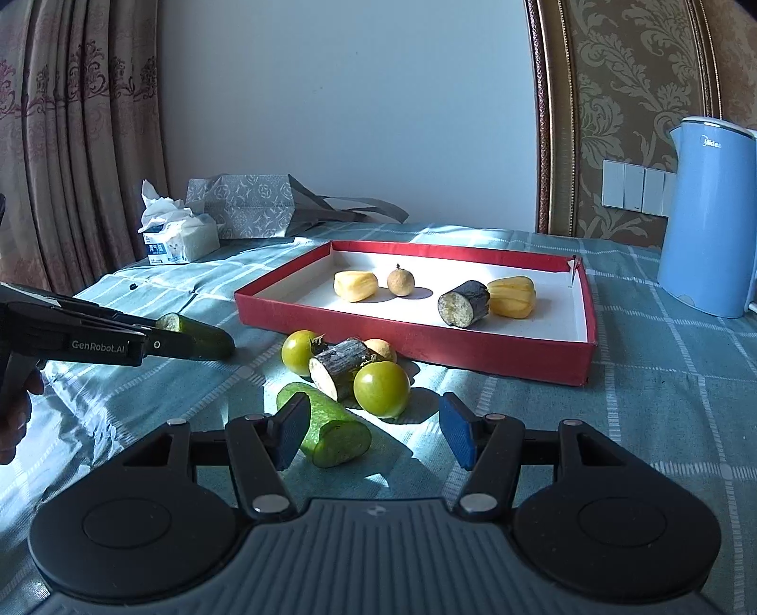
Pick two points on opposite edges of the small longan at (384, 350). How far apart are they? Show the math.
Physical size ≈ 2.3 cm
Edges: (370, 339), (396, 359)
Apparent size = √((396 − 370)² + (359 − 339)²) = 33 px
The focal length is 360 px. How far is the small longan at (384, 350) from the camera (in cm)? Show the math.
Depth = focal length × physical size ÷ apparent size = 360 × 2.3 ÷ 33 = 25.1 cm
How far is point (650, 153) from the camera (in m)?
0.459
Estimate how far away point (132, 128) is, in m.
0.883
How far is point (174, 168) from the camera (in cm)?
110.0
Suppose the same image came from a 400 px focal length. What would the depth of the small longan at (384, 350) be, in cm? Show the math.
Depth = focal length × physical size ÷ apparent size = 400 × 2.3 ÷ 33 = 27.9 cm
